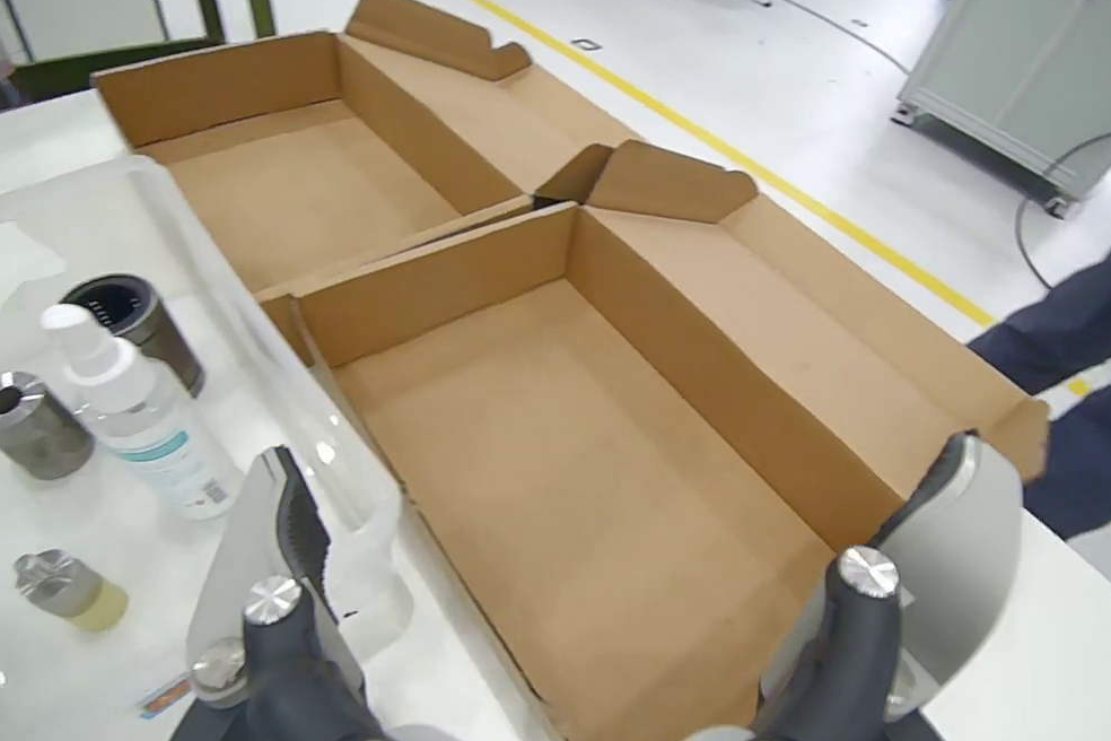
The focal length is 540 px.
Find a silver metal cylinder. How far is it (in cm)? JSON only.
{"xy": [12, 408], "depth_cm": 26.8}
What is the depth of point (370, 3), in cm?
51.2
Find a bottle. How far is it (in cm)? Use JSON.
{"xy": [139, 408], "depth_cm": 22.1}
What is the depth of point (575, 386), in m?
0.386
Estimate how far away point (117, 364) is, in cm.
21.1
